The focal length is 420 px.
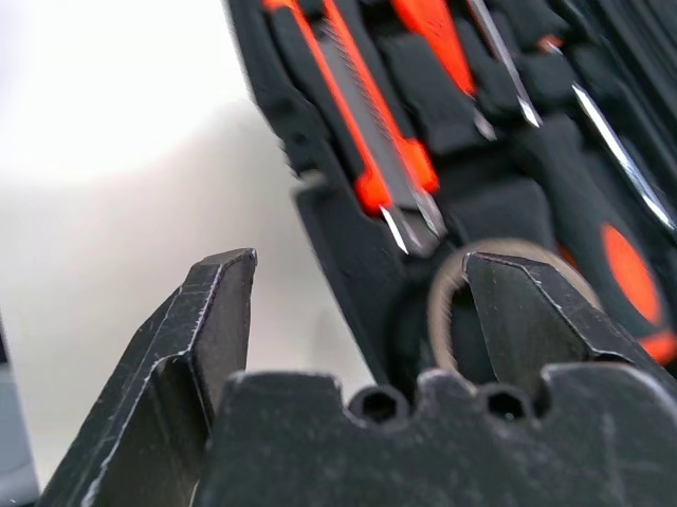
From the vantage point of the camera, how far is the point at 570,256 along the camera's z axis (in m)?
0.142

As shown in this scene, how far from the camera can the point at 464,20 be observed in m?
0.169

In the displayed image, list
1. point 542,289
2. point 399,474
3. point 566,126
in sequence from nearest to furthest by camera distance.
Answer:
point 399,474, point 542,289, point 566,126

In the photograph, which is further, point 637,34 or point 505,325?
point 637,34

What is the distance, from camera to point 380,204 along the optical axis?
148mm

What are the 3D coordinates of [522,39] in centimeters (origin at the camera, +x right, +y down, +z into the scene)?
(7.6, -8.6, 16.8)

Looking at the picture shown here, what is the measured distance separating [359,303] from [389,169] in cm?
5.0

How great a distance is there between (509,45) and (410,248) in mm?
95

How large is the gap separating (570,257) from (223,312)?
121 millimetres

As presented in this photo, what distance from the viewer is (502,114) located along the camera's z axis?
0.515 ft

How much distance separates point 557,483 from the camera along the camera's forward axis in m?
0.042

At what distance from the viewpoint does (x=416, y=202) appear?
0.148 m

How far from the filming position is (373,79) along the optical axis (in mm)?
159

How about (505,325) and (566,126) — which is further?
(566,126)

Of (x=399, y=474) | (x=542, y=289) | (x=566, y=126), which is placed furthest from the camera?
(x=566, y=126)

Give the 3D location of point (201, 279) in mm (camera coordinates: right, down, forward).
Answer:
(-24, 5, 75)

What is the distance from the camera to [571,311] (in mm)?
68

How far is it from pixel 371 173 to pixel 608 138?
0.307 feet

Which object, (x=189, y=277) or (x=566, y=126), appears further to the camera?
(x=566, y=126)

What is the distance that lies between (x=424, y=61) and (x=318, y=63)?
0.041m

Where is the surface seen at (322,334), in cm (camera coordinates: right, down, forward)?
(-0.5, 3.1, 15.4)

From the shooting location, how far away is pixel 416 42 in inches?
6.48

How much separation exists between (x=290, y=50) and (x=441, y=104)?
0.207 feet
